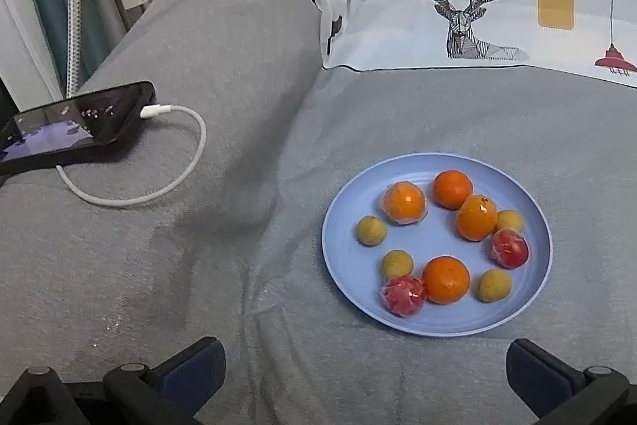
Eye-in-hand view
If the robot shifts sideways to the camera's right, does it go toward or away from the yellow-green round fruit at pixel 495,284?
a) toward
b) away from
a)
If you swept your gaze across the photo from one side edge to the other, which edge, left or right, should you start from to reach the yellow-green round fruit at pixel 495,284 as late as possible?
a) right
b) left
b)
